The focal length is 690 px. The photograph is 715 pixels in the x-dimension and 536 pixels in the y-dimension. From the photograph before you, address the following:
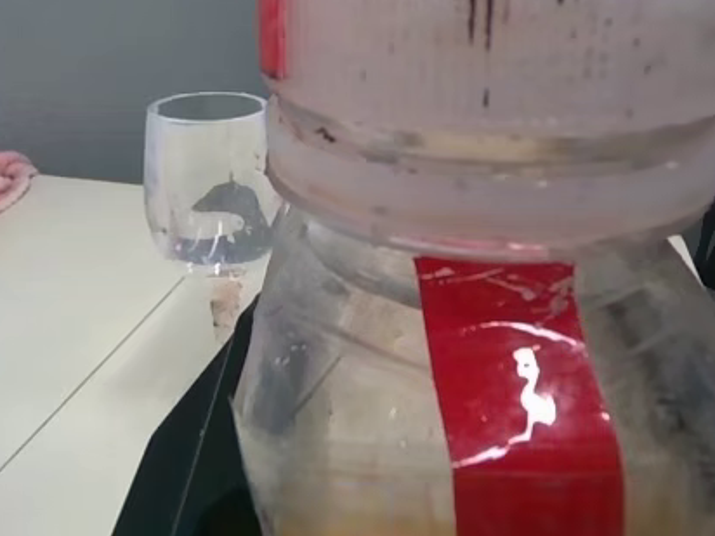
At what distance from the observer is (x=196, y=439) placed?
0.068 metres

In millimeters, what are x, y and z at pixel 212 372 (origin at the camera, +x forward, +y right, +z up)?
(75, -15, -11)

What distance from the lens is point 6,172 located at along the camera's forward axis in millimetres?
717

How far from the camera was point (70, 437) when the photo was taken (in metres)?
0.388

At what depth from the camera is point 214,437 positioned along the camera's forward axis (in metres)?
0.067

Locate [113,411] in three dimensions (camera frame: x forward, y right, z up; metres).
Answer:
(0.406, -0.139, -0.083)

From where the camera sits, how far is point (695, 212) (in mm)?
63

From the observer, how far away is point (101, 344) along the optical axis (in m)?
0.468

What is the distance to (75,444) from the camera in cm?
38.2

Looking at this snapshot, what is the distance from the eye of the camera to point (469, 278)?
61 millimetres

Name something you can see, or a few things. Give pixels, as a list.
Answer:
- wine glass [205,183]
